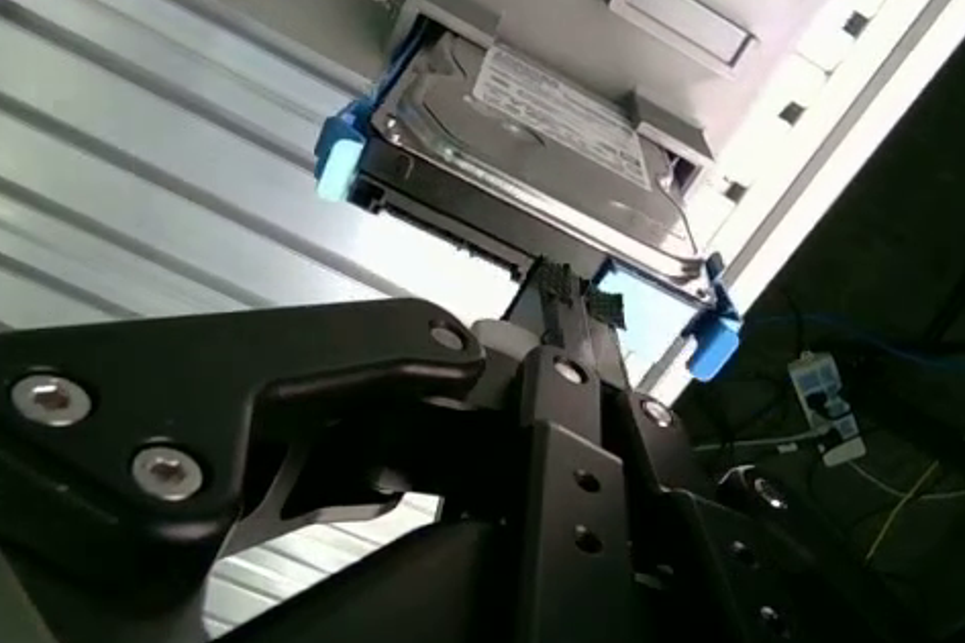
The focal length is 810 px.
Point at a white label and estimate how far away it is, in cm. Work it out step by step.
Location: (592, 127)
Opposite edges: (483, 71), (642, 154)
Size in pixels = √((642 − 483)² + (154 − 71)²) = 179 px
Actual size ≈ 6.0 cm
Distance = focal length × actual size / size in pixels = 810 × 6.0 / 179 = 27.2 cm
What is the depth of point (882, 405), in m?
1.348
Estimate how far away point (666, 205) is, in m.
0.243
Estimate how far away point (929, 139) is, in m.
1.131
